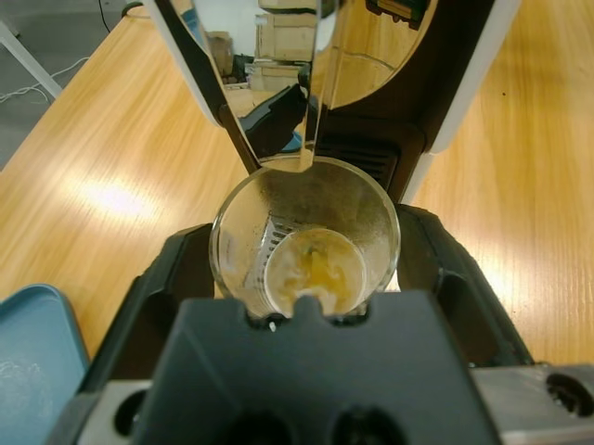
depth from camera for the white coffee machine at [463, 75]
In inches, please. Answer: The depth is 3.0 in.
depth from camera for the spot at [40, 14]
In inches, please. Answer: The depth is 82.1 in.
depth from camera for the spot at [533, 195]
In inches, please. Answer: The depth is 8.5 in.
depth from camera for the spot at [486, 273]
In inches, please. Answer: The depth is 7.8 in.
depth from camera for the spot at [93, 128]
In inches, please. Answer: The depth is 11.8 in.
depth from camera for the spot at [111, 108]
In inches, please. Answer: The depth is 12.2 in.
